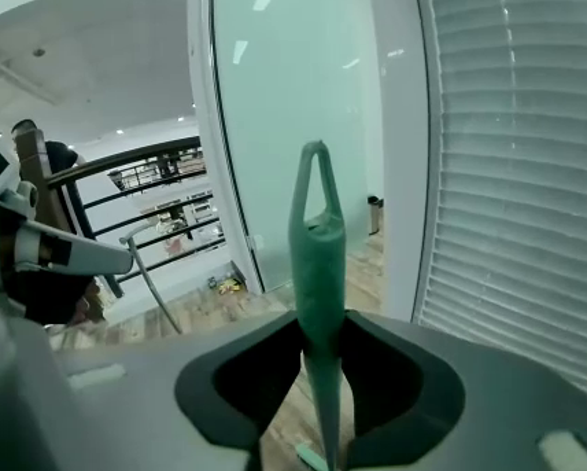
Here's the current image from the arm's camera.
Query: Point (x=295, y=161) and point (x=510, y=125): which one is nearer to the camera? Tell me briefly.
Result: Of point (x=295, y=161) and point (x=510, y=125), the camera is closer to point (x=510, y=125).
Query: i need the depth for the green handle @ (x=322, y=279)
(in centimeters) A rough figure will do. Tell me briefly.
Result: Looking through the camera, the green handle @ (x=322, y=279) is about 8 centimeters away.
